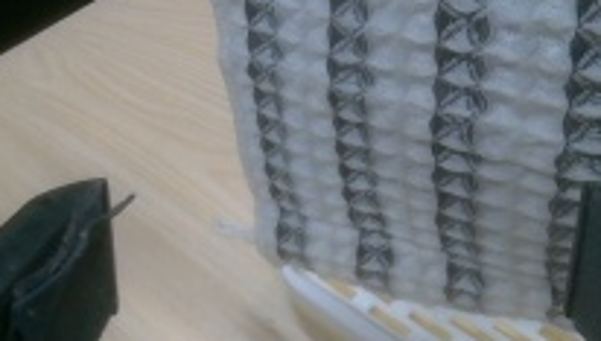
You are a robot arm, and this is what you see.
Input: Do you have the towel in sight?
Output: Yes.
